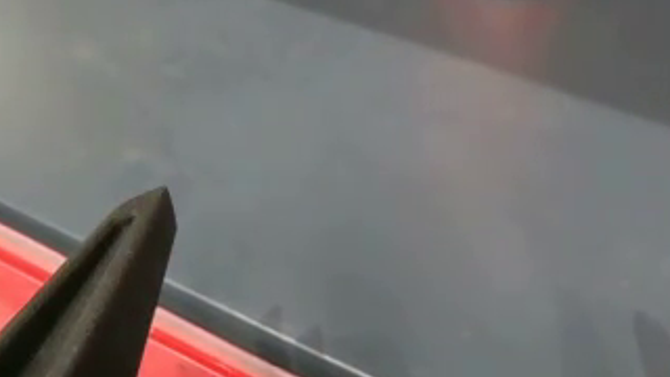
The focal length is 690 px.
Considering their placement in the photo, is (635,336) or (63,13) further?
(63,13)

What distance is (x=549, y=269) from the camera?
0.20m

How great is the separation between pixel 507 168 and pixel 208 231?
3.93 inches

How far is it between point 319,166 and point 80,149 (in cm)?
8.1

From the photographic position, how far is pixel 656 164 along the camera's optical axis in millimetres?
227

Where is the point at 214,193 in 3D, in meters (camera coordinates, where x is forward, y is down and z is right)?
(0.224, 0.002, -0.038)

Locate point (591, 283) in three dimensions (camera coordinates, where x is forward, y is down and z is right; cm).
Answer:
(19.4, 2.8, 7.6)

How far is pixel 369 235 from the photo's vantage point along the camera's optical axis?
210mm

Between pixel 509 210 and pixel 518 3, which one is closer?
pixel 509 210

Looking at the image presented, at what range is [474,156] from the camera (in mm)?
232

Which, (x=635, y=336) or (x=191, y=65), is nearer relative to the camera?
(x=635, y=336)

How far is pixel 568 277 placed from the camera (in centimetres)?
19.6

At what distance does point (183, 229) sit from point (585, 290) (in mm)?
122

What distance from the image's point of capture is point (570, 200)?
0.22 meters

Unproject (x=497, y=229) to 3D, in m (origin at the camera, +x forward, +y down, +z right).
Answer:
(0.210, 0.013, 0.051)

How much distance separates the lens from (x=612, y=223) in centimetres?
21.0

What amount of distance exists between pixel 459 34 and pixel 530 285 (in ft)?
0.42

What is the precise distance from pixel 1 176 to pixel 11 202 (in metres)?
0.01

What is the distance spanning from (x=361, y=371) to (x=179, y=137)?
11.0 centimetres

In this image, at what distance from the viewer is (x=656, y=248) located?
0.20 m

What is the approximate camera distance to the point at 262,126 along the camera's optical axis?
0.25m
